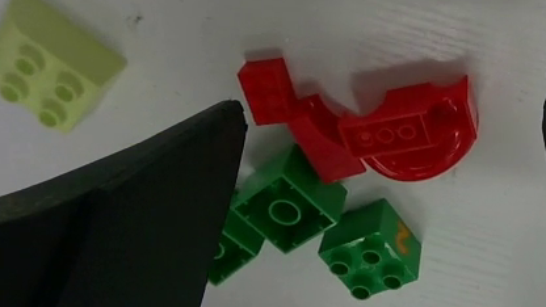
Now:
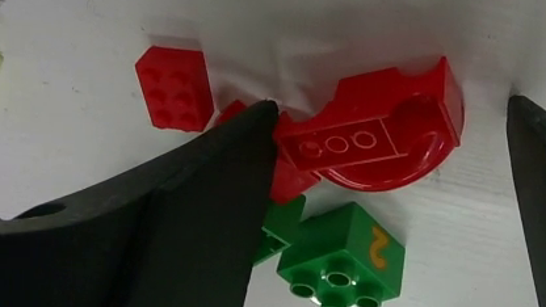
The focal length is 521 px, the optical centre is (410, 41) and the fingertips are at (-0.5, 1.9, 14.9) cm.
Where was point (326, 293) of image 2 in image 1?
[356, 274]
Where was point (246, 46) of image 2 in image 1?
[319, 62]
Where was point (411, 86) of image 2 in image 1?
[442, 93]
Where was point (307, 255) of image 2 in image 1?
[346, 239]
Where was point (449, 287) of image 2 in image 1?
[454, 285]
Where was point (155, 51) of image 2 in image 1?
[251, 64]
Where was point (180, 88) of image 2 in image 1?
[272, 92]
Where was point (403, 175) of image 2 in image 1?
[432, 166]
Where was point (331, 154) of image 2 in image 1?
[380, 143]
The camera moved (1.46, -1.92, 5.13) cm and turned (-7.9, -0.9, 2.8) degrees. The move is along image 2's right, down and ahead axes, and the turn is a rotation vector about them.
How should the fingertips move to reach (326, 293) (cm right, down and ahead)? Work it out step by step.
In image 1: (356, 274)
Lens distortion: small
Without the rotation = (356, 274) rotated by (7.9, 0.9, -2.8) degrees = (376, 194)
Parallax in y = 194 − 293 = -99 px
Pixels from centre = 194 − 41 = 153 px
Depth = (focal length × move down − pixels from centre × move ahead) / parallax = (521 × (-1.92) − 153 × 5.13) / (-99) = (-1000.32 − 784.89) / (-99) = -1785.21 / (-99) = 18.0 cm
Right of the camera = (x − centre x) × depth / focal length = (326 − 410) × 18.0 / 521 = -2.9 cm
Down from the camera = (y − centre y) × depth / focal length = (293 − 41) × 18.0 / 521 = 8.7 cm
From the fingertips = (right, down, depth) − fingertips = (-2.9, 8.7, 18.0) − (-0.5, 1.9, 14.9) = (-2.4, 6.8, 3.1) cm
If I closed now, would that point be between the fingertips? no
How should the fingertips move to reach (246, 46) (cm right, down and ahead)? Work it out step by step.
In image 1: (319, 62)
Lens distortion: small
Without the rotation = (319, 62) rotated by (7.9, 0.9, -2.8) degrees = (327, -6)
Parallax in x = 327 − 246 = 81 px
Pixels from centre = 327 − 410 = -83 px
Depth = (focal length × move right − pixels from centre × move ahead) / parallax = (521 × 1.46 − (-83) × 5.13) / 81 = (760.66 − (-425.79)) / 81 = 1186.45 / 81 = 14.6 cm
Right of the camera = (x − centre x) × depth / focal length = (246 − 410) × 14.6 / 521 = -4.6 cm
Down from the camera = (y − centre y) × depth / focal length = (46 − 41) × 14.6 / 521 = 0.1 cm
From the fingertips = (right, down, depth) − fingertips = (-4.6, 0.1, 14.6) − (-0.5, 1.9, 14.9) = (-4.1, -1.8, -0.3) cm
If I closed now, would that point be between the fingertips? maybe
